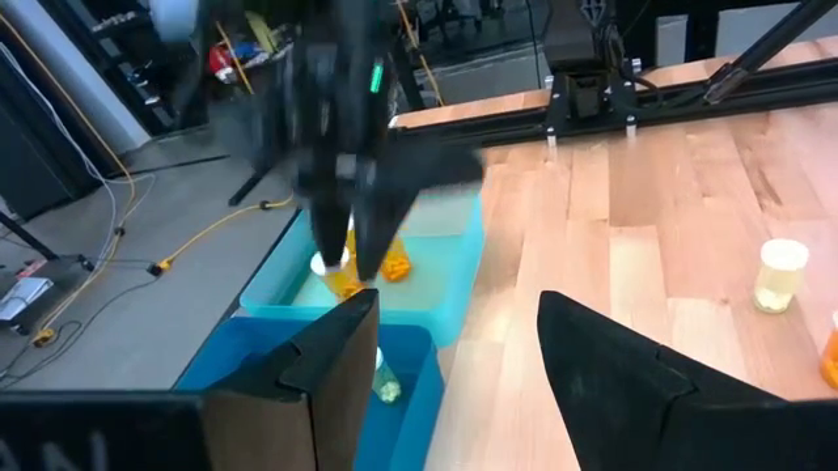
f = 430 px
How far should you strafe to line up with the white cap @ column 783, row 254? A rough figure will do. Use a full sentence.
The off-center distance of the white cap @ column 783, row 254 from the gripper centerline is 26 cm right.
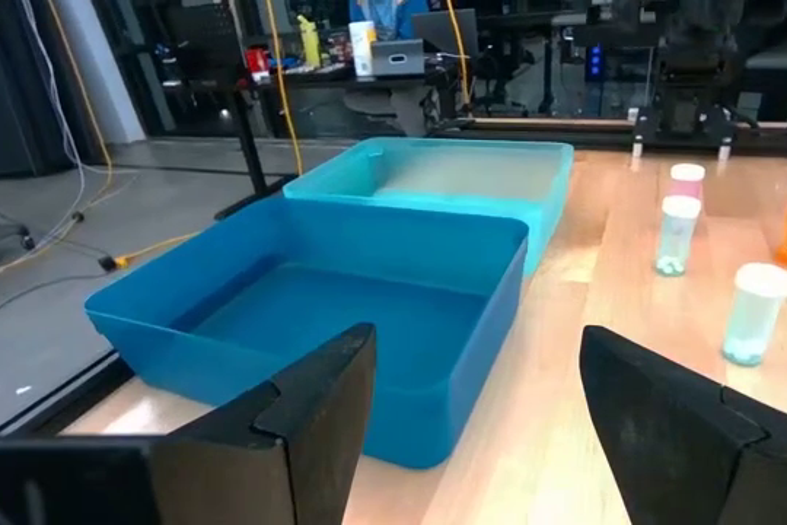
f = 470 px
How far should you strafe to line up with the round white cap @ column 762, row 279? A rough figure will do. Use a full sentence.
The off-center distance of the round white cap @ column 762, row 279 from the gripper centerline is 18 cm right.
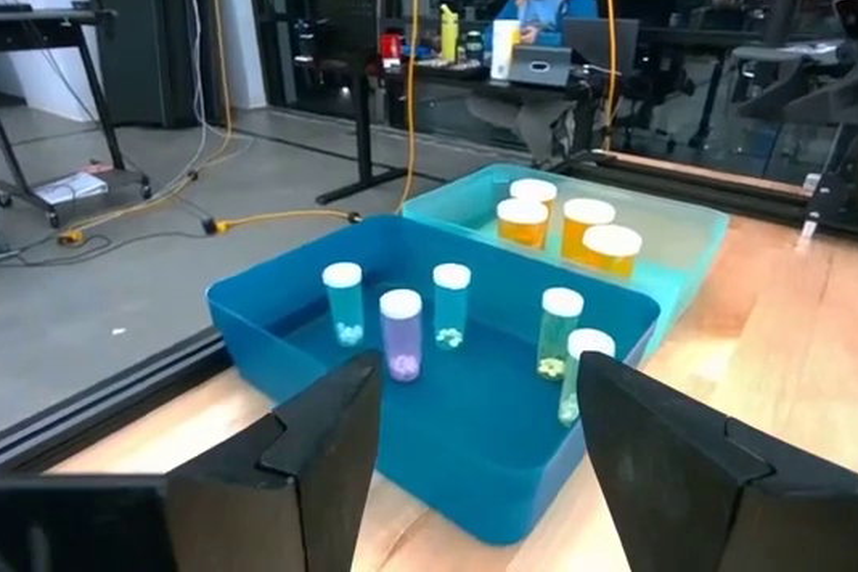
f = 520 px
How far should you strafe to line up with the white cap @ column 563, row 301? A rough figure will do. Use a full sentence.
The off-center distance of the white cap @ column 563, row 301 from the gripper centerline is 8 cm right.
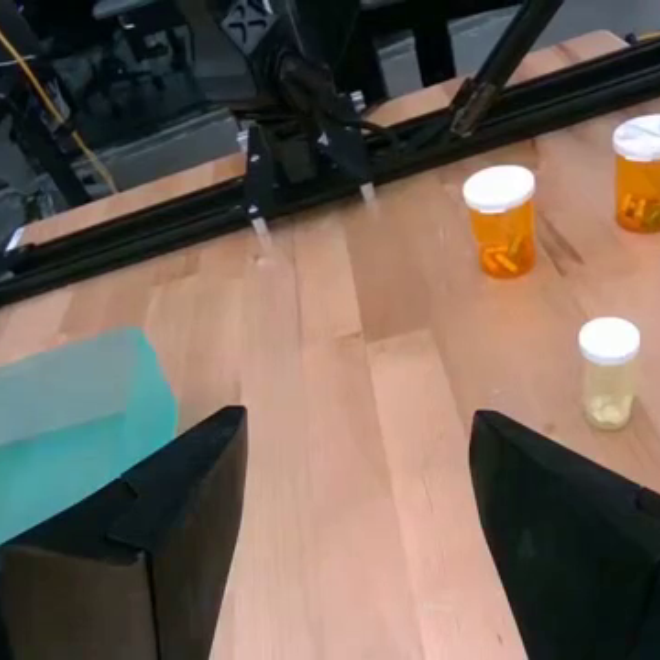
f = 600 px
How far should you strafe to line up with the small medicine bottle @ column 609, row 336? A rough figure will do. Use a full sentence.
The off-center distance of the small medicine bottle @ column 609, row 336 from the gripper centerline is 13 cm right.
